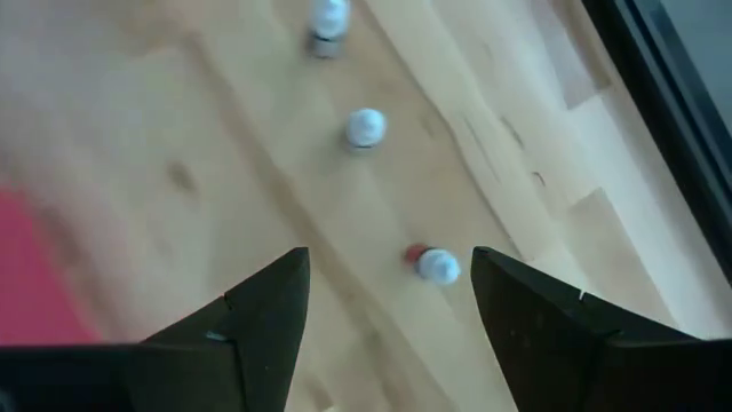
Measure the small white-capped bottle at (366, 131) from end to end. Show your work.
Real size ≈ 2.0 cm
Endpoints: (366, 109), (366, 148)
Size in the image = 148 − 109 = 39 px
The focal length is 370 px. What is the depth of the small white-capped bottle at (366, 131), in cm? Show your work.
Distance from the camera = focal length × real size ÷ size in the image = 370 × 2.0 ÷ 39 = 19.0 cm
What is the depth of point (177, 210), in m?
0.20
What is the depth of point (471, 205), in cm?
23.7
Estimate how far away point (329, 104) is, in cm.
22.1
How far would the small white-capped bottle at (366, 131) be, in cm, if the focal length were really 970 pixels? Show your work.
Distance from the camera = focal length × real size ÷ size in the image = 970 × 2.0 ÷ 39 = 49.7 cm
